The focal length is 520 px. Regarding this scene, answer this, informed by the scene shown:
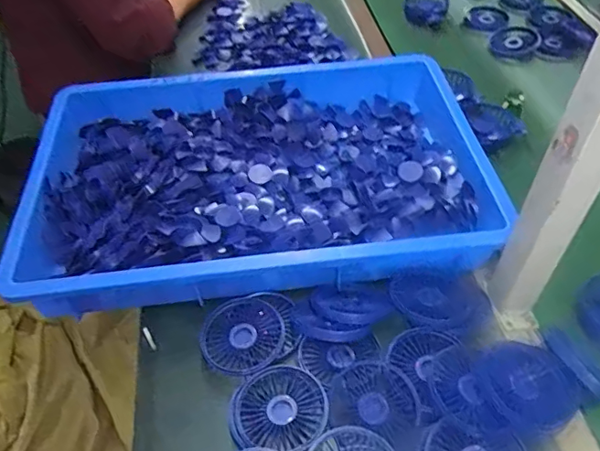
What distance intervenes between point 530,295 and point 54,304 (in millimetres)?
504

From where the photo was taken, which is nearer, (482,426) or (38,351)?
(482,426)

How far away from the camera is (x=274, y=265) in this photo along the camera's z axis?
0.551 metres

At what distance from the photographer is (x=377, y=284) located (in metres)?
0.564

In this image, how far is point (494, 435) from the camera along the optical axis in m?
0.462

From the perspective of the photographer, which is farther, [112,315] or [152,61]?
[112,315]

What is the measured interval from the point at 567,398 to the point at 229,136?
512mm

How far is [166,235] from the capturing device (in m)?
0.585

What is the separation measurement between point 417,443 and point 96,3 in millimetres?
966

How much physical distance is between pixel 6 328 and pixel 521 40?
1189mm

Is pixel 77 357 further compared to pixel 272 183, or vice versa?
pixel 77 357

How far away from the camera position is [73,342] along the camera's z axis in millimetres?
1174

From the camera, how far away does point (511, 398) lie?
476 millimetres

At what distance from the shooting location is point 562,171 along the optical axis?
1.405 feet

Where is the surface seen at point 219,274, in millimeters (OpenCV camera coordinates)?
(-86, 53, 551)

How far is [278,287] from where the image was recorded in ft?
1.865

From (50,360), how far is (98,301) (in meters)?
0.713

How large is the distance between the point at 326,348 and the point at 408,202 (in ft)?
0.650

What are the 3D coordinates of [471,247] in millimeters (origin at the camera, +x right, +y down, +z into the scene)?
(186, 24, 561)

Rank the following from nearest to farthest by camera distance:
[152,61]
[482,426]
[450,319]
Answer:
[482,426] < [450,319] < [152,61]

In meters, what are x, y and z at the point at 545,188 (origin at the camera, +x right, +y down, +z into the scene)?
(0.215, -0.032, 0.452)

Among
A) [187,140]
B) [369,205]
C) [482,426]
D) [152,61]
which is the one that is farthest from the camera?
[152,61]

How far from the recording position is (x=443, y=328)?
20.52 inches
